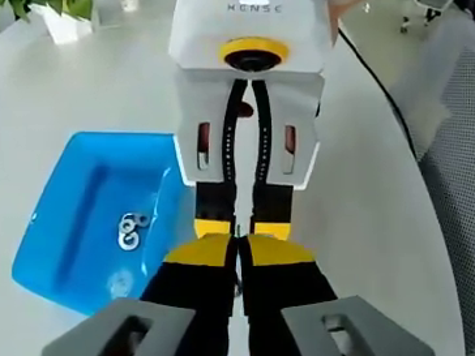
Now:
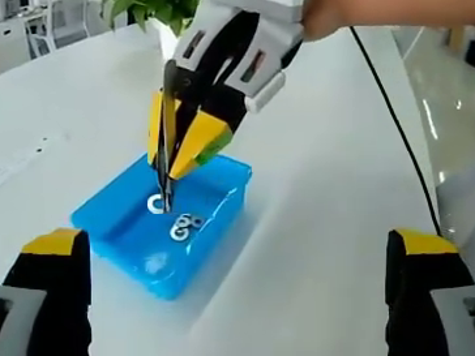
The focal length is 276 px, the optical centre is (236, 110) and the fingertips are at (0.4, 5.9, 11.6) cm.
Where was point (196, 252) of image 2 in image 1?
[152, 255]
